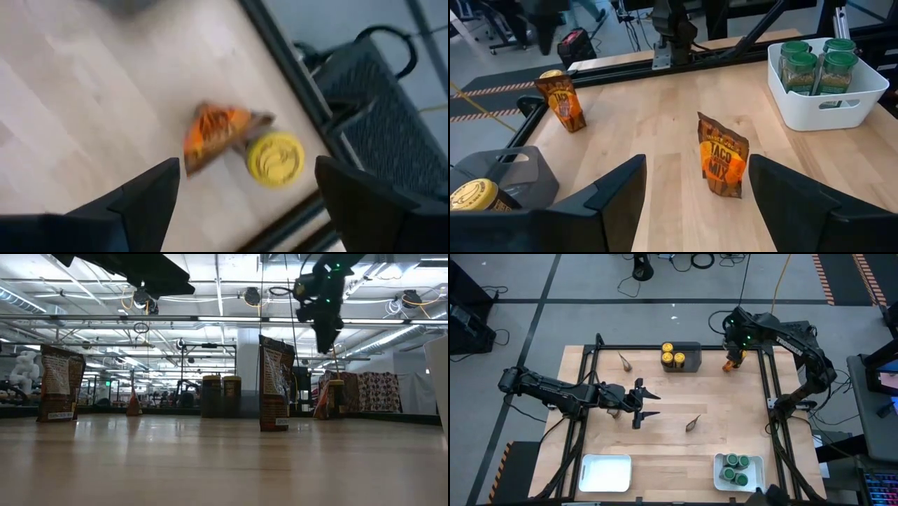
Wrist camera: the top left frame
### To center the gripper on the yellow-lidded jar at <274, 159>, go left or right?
right

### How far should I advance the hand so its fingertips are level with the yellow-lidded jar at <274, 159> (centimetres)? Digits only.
7.1

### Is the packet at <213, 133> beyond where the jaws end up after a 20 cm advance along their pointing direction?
No

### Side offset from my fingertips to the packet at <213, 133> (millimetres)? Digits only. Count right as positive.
-21

